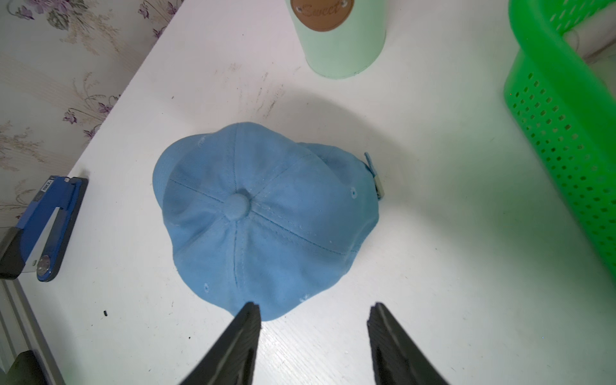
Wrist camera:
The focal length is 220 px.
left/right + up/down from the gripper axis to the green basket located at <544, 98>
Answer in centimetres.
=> It's 17.0 centimetres to the right and 7.4 centimetres up in the gripper's frame.
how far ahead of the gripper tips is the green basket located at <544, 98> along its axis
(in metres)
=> That'd be 0.108 metres.
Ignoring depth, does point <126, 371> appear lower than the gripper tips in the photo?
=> Yes.
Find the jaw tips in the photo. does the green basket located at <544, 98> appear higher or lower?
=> In the photo, the green basket located at <544, 98> appears higher than the jaw tips.
